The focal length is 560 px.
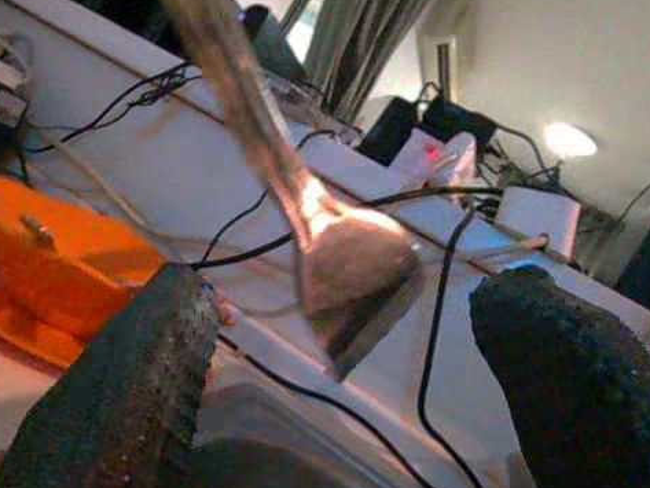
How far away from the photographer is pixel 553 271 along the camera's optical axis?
0.476 metres

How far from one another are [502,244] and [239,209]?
0.256 metres

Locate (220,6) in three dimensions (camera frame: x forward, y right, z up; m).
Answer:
(0.107, -0.021, 0.047)

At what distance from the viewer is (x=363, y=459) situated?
0.471 meters

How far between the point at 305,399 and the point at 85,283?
0.264 metres

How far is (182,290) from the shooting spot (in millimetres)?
88

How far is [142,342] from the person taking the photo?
0.235ft

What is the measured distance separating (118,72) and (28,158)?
5.77 inches

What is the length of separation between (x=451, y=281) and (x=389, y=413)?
136 mm

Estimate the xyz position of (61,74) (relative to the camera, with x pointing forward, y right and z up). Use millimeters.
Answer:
(650, -319, 204)

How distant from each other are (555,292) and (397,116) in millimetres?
544

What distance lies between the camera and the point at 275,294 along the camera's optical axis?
0.547 m

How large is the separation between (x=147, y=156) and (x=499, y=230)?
0.377 metres

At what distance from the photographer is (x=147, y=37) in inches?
26.98

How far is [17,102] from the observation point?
1.971ft

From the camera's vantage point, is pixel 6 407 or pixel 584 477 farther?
pixel 6 407

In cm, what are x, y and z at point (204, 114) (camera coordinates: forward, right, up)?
(59.2, -13.2, 14.0)

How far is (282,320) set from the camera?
1.787 feet

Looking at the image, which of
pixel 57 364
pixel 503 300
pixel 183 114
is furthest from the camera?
pixel 183 114

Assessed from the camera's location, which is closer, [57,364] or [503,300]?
[503,300]

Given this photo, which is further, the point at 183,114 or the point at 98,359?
the point at 183,114

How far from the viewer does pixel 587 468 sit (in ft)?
0.226

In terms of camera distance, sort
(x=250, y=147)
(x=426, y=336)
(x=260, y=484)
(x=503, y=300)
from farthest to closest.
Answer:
(x=426, y=336), (x=260, y=484), (x=250, y=147), (x=503, y=300)
